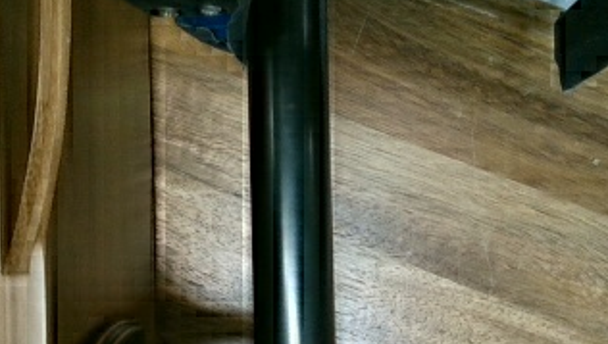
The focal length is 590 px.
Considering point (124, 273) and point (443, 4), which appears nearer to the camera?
point (124, 273)

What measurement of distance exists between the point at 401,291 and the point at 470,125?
0.219 ft

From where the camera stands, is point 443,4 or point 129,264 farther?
point 443,4

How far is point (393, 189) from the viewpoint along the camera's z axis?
0.727 ft

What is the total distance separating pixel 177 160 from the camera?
221 millimetres

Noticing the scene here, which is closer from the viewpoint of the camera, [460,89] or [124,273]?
[124,273]

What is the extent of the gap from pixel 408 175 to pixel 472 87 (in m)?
0.04

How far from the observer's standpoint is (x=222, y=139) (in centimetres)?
22.1

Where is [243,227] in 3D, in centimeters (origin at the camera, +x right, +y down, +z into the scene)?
(-2.3, 2.1, 22.0)

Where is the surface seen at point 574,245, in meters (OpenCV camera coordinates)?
(0.100, 0.027, 0.222)

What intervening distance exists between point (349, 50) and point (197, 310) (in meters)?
0.11

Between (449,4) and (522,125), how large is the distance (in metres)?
0.05

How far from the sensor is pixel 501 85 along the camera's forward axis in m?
0.22

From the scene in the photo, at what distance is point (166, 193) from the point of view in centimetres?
22.0

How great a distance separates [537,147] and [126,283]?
0.15 metres

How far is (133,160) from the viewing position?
19.8 centimetres

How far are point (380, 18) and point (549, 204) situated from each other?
0.307 feet

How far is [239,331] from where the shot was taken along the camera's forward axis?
0.717 feet

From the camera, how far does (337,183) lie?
0.726 ft

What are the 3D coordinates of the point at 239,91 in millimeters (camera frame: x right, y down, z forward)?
(-24, -30, 222)

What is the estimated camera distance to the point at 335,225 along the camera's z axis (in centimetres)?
22.0
